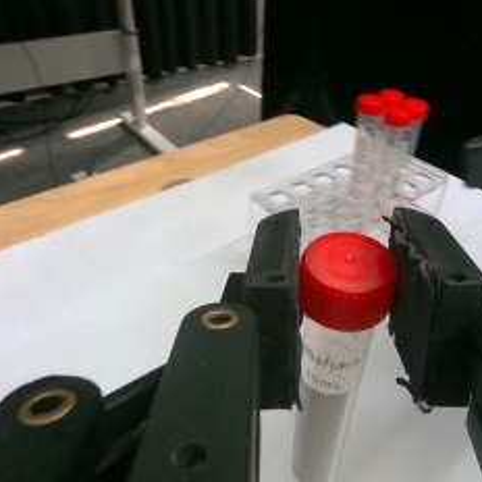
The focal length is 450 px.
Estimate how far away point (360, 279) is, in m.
0.085
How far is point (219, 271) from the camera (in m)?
0.376
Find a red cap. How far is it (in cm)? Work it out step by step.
Pixel: (347, 264)
Endpoints: (347, 233), (347, 331)
Span in pixels = 331 − 233 = 98 px
True span ≈ 2.0 cm
Distance = focal length × true span ÷ span in pixels = 450 × 2.0 ÷ 98 = 9.2 cm
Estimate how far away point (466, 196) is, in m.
0.503
